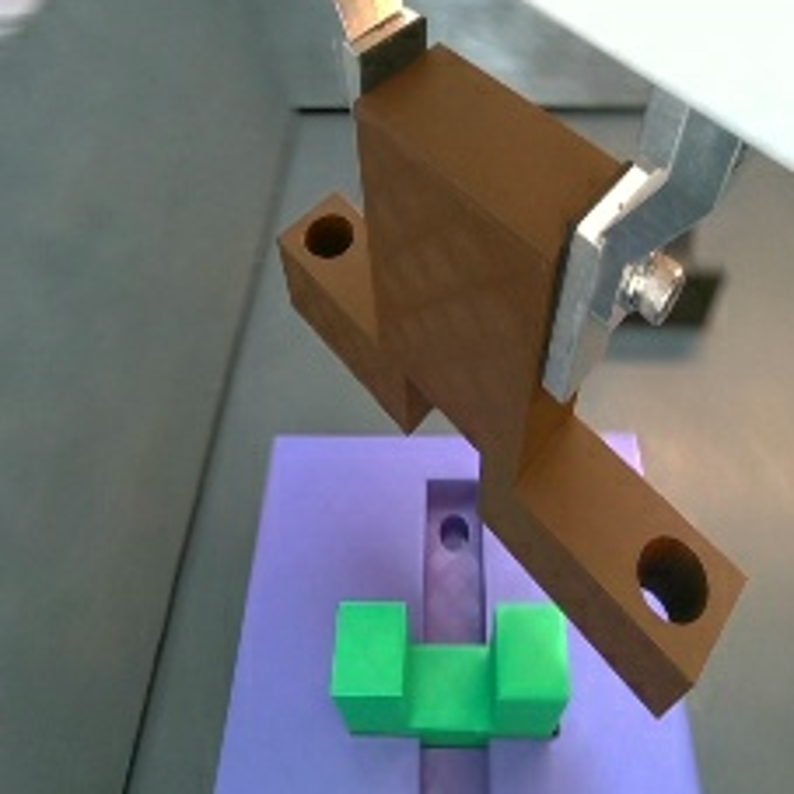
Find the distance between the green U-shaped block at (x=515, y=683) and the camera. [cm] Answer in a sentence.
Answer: It's 22.8 centimeters away.
